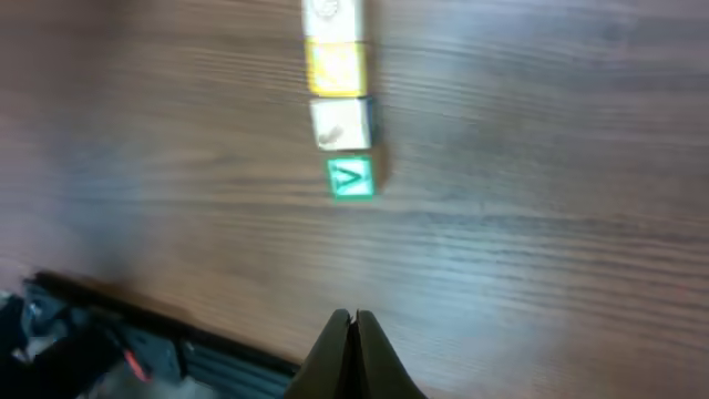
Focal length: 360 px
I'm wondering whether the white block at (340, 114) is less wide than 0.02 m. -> Nope
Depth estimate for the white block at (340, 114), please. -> 0.212 m
